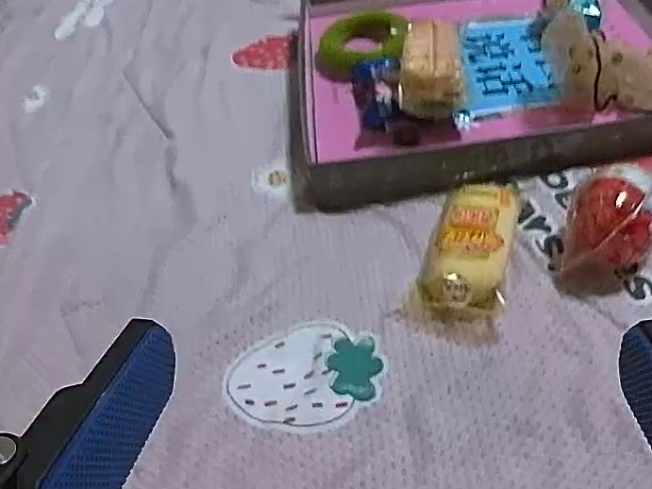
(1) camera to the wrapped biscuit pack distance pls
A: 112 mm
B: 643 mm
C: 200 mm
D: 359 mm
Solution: D
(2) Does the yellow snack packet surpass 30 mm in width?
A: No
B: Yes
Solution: B
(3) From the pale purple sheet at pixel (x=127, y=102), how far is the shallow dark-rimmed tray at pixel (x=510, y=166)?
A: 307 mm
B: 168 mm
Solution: A
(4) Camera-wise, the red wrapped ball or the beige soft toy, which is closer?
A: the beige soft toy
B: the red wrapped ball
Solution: B
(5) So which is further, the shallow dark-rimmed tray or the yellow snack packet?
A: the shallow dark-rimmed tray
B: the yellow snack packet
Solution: A
